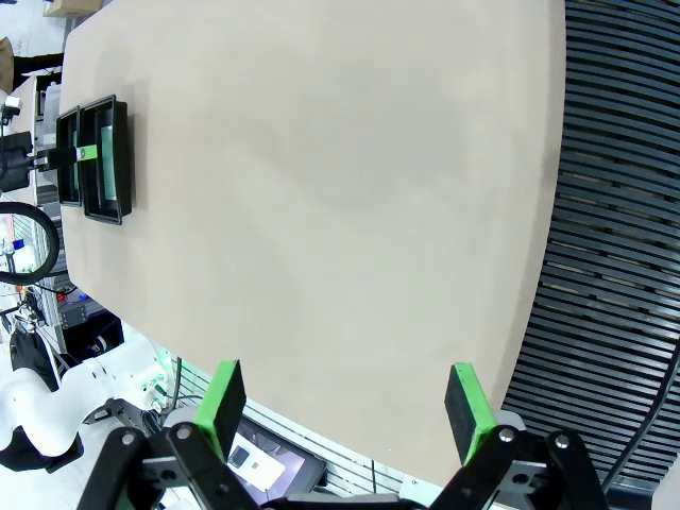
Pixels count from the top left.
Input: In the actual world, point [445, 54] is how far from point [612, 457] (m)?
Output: 0.360 metres.
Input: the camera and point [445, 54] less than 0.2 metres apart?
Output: No.
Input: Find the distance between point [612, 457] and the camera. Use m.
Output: 0.231 metres.
